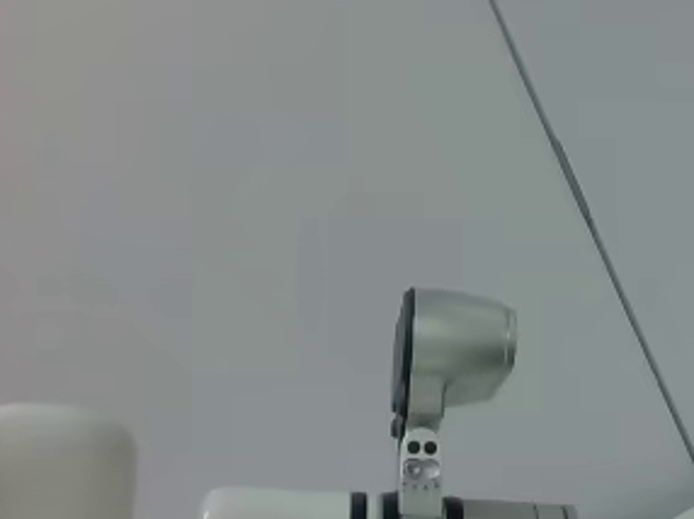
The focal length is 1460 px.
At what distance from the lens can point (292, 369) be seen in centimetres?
85.2

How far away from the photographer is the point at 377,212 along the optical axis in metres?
0.850

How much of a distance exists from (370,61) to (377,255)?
110 mm

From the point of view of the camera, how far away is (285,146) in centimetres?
83.9

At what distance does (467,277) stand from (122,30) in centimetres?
23.4

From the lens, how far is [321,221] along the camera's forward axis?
84.6cm

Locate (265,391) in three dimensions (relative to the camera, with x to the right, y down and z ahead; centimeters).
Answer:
(-4.7, 7.6, 85.2)

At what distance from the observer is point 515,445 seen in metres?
0.873

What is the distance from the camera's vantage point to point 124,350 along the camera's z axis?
0.840 meters

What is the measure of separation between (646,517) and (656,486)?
2.0cm

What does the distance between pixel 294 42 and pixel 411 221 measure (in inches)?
4.70

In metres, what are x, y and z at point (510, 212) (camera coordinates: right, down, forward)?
(0.096, -0.028, 0.860)

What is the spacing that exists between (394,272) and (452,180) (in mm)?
63

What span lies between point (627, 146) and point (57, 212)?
32.7 centimetres

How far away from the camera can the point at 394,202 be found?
0.850 metres

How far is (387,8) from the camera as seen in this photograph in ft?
2.752

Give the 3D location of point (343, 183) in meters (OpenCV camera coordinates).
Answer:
(-0.002, -0.043, 0.845)

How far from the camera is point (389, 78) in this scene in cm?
84.3
